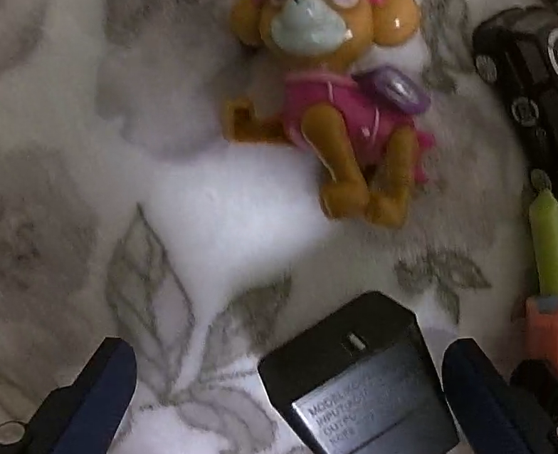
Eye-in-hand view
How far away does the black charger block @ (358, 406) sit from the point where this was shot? The distance between the lens and the black charger block @ (358, 406) is 10.0 centimetres.
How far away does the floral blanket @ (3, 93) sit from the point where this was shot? The distance between the lens and the floral blanket @ (3, 93) is 10.7 centimetres.
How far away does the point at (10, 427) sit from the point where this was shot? The distance between the lens and the point at (10, 427) is 6.5 centimetres.
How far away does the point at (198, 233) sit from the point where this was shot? The distance between the lens and the point at (198, 233) is 12.0 centimetres.
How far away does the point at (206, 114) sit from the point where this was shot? The distance between the lens and the point at (206, 114) is 11.8 centimetres.
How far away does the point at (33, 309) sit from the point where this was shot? The distance between the lens and the point at (33, 309) is 11.3 centimetres.
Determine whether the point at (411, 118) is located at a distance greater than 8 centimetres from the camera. yes
